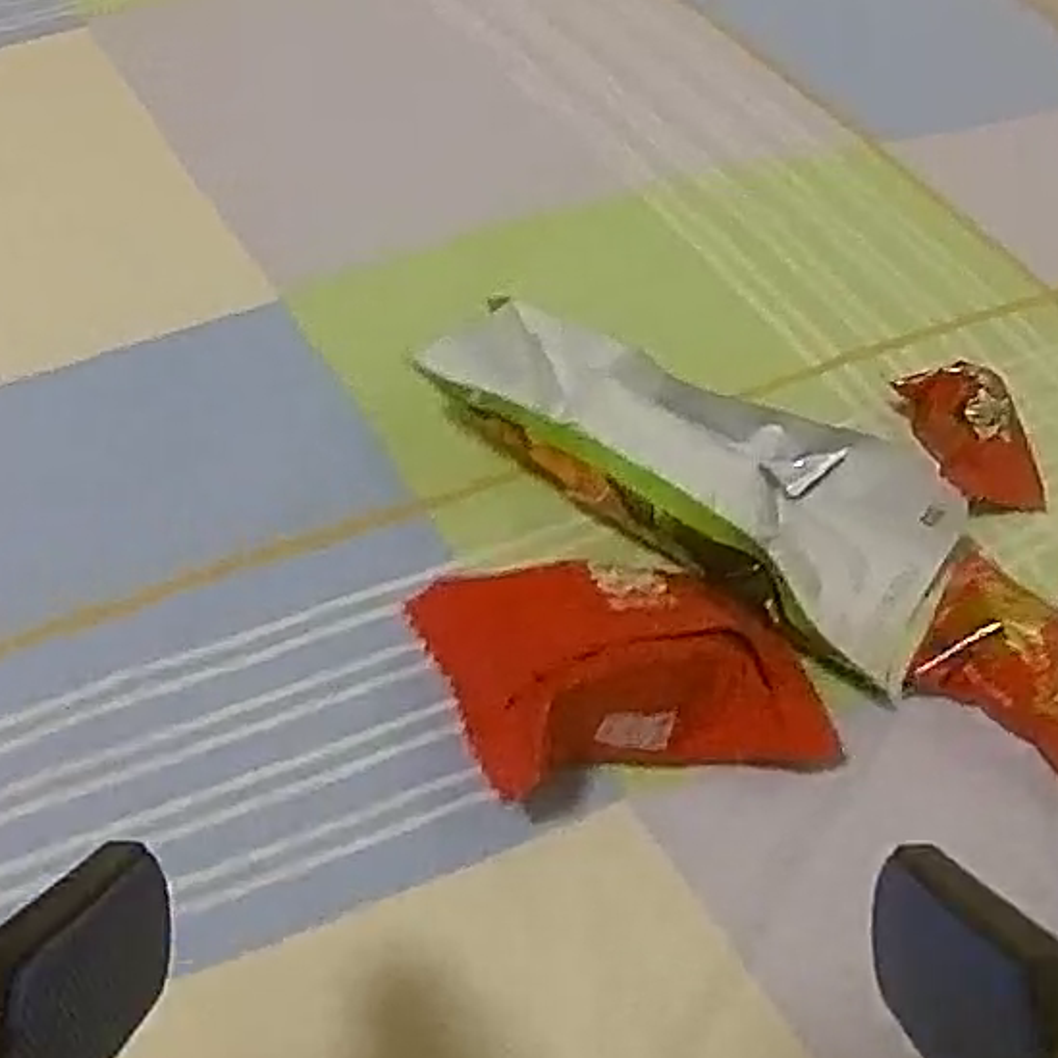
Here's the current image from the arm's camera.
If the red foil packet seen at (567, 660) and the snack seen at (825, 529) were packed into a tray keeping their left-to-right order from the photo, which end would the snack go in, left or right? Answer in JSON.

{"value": "right"}

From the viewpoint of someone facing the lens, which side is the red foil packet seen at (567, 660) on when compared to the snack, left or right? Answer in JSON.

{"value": "right"}

